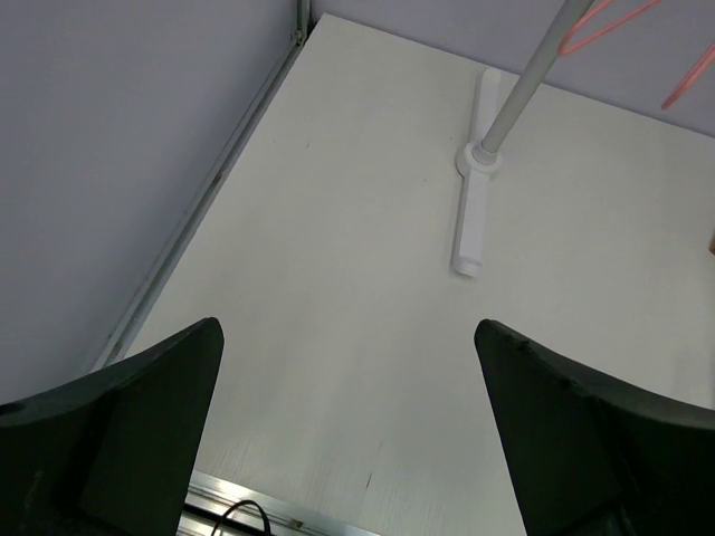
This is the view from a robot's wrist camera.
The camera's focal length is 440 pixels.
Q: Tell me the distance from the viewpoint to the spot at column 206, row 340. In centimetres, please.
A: The spot at column 206, row 340 appears at a camera distance of 12.9 centimetres.
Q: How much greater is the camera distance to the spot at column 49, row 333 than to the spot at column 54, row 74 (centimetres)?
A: From the camera, the spot at column 49, row 333 is more distant than the spot at column 54, row 74 by 9.4 centimetres.
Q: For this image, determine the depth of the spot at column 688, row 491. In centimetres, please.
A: The depth of the spot at column 688, row 491 is 5.8 centimetres.
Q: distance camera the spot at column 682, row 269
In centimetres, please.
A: The spot at column 682, row 269 sits 58.8 centimetres from the camera.
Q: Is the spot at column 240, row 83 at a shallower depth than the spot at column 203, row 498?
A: No.
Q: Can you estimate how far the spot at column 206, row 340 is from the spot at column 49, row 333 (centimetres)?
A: Going straight from the spot at column 49, row 333 to the spot at column 206, row 340 covers 37.6 centimetres.
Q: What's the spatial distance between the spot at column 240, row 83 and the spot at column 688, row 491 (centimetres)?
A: The distance separating the spot at column 240, row 83 and the spot at column 688, row 491 is roughly 66.8 centimetres.
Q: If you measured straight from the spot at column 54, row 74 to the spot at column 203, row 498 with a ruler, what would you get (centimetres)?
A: The distance from the spot at column 54, row 74 to the spot at column 203, row 498 is 38.0 centimetres.
